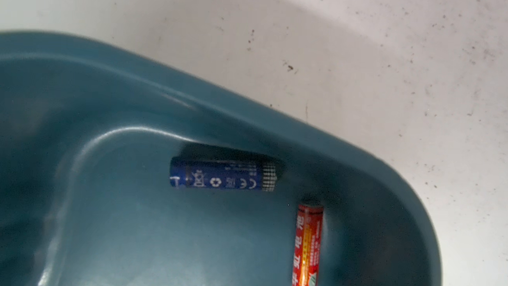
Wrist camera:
How much jaw opening does the dark battery located at (191, 173) require, in cm? Answer in JSON.
=> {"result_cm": 1.3}
